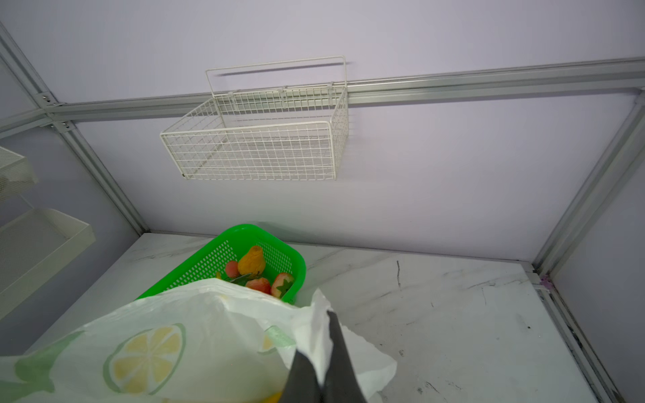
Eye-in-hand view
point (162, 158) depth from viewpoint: 24 inches
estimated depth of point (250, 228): 23 inches
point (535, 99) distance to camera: 14 inches
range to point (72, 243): 20 inches
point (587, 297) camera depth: 17 inches
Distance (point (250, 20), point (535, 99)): 19 inches
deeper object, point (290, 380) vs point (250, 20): point (250, 20)
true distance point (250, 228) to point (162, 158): 12 inches
